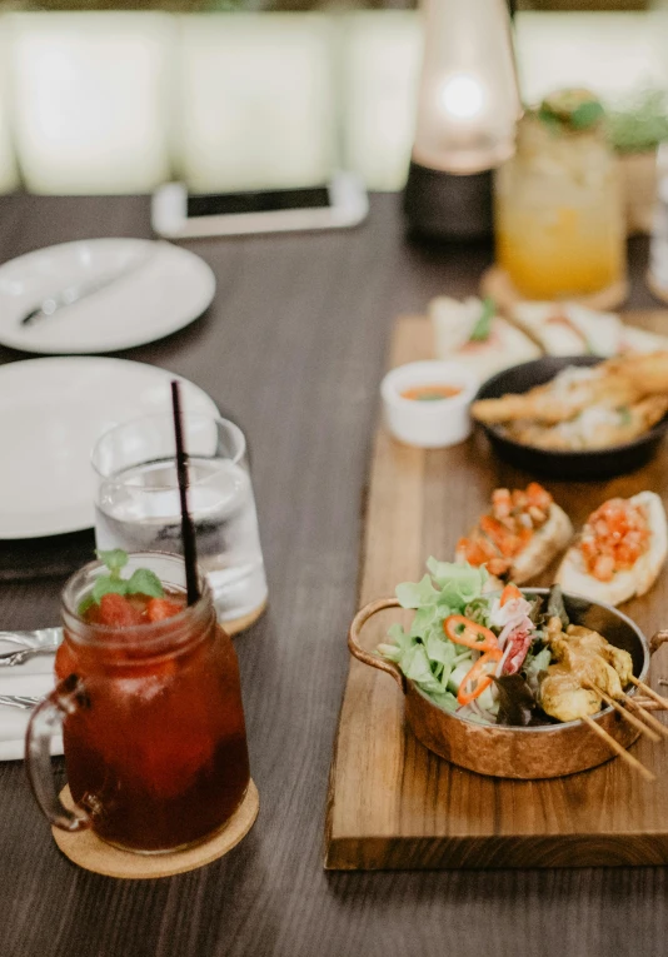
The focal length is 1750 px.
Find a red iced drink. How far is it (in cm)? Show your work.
Pixel: (151, 718)
Opposite edges: (134, 556), (172, 848)
Apparent size = √((172 − 134)² + (848 − 556)²) = 294 px
True size ≈ 12.4 cm
Distance from the camera = focal length × true size / apparent size = 1750 × 12.4 / 294 = 73.8 cm
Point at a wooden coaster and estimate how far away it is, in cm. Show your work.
Pixel: (154, 865)
Opposite edges: (69, 857), (249, 830)
Apparent size = √((249 − 69)² + (857 − 830)²) = 182 px
True size ≈ 8.0 cm
Distance from the camera = focal length × true size / apparent size = 1750 × 8.0 / 182 = 76.9 cm
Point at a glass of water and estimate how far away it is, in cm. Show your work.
Pixel: (210, 503)
Opposite edges: (118, 425), (265, 603)
Apparent size = √((265 − 118)² + (603 − 425)²) = 231 px
True size ≈ 11.6 cm
Distance from the camera = focal length × true size / apparent size = 1750 × 11.6 / 231 = 87.9 cm
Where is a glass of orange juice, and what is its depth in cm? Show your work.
Pixel: (562, 203)
Opposite edges: (559, 298), (567, 90)
Apparent size = √((567 − 559)² + (298 − 90)²) = 208 px
True size ≈ 14.4 cm
Distance from the camera = focal length × true size / apparent size = 1750 × 14.4 / 208 = 121.2 cm
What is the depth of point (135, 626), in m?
0.713
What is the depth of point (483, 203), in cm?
131.6
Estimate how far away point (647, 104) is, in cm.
129.0
